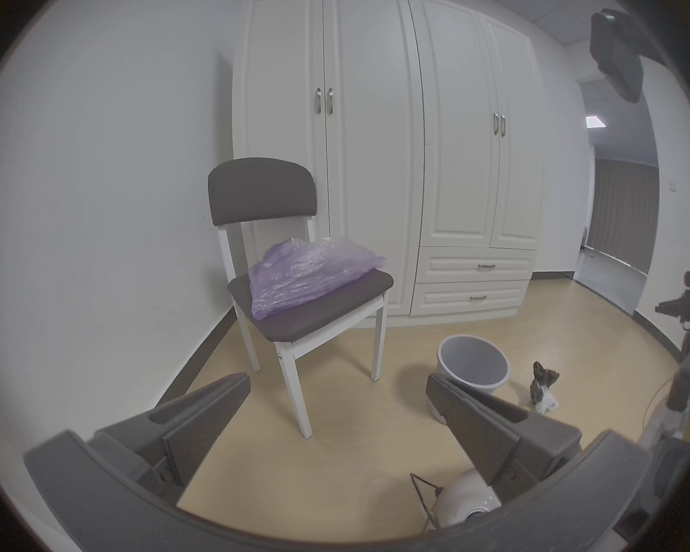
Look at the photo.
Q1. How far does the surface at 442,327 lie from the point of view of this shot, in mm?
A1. 1013 mm

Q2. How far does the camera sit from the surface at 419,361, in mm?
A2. 797 mm

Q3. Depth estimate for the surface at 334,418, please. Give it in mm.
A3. 561 mm

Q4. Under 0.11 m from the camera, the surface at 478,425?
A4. yes

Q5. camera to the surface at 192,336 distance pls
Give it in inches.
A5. 27.5 in

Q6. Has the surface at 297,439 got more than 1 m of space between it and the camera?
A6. no

